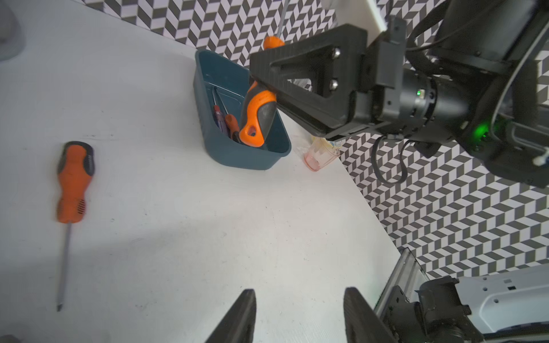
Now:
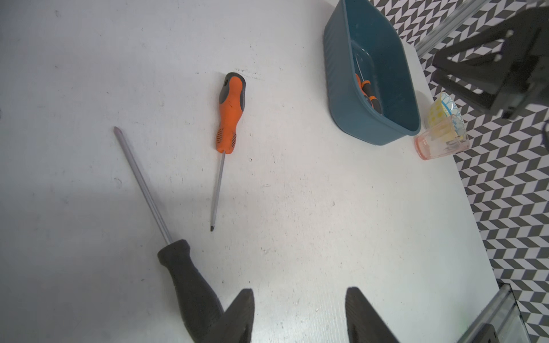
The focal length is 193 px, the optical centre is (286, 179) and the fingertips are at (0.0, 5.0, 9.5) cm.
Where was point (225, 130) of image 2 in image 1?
[66, 199]
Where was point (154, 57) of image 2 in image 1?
out of view
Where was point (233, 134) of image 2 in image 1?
[79, 201]
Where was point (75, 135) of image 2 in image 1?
out of view
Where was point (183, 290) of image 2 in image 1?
out of view
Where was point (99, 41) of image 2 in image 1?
out of view
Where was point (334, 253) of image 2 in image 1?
[231, 279]
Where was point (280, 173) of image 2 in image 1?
[154, 223]
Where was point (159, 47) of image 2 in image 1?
out of view
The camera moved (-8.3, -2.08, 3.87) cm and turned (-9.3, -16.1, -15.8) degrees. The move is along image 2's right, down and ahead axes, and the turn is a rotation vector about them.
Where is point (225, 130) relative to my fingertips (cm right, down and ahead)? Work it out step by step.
Same point in image 1: (66, 199)
Lens distortion: small
Without the rotation = (66, 199) rotated by (9.3, 16.1, 15.8) degrees = (165, 125)
Disparity in x = 165 - 225 = -60 px
Pixels from centre = 165 - 286 = -121 px
Depth = (focal length × move right - pixels from centre × move ahead) / disparity = (193 × (-8.3) - (-121) × 3.87) / (-60) = (-1601.9 - (-468.27)) / (-60) = -1133.63 / (-60) = 18.9 cm
Right of the camera ≈ -6.0 cm
Down from the camera ≈ -4.5 cm
Offset = (right, down, depth) - fingertips = (-6.0, -4.5, 18.9) - (0.0, 5.0, 9.5) = (-6.0, -9.5, 9.4) cm
Between the fingers? no
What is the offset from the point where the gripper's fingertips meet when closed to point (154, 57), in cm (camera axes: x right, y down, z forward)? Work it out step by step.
Same point in image 1: out of view, so can't triangulate
Depth by eye ≈ 19.6 cm
Right of the camera ≈ -13.5 cm
Down from the camera ≈ -11.7 cm
Offset = (right, down, depth) - fingertips = (-13.5, -11.7, 19.6) - (0.0, 5.0, 9.5) = (-13.5, -16.7, 10.1) cm
Between the fingers? no
